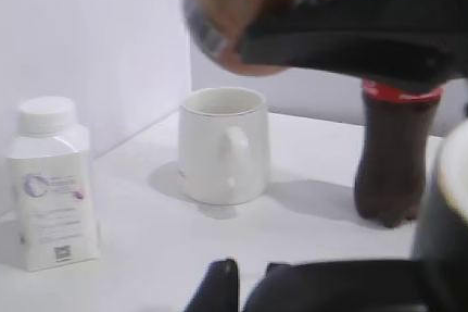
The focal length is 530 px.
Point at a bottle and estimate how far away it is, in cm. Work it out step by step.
Position in the image: (50, 148)
Opposite edges: (44, 97), (58, 266)
Span in pixels = sqrt((58 - 44)^2 + (266 - 97)^2) = 170 px
Physical span ≈ 13.1 cm
Depth = focal length * physical span / span in pixels = 530 * 13.1 / 170 = 40.8 cm
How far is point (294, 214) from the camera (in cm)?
48.7
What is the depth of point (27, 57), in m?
0.498
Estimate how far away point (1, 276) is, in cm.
41.0
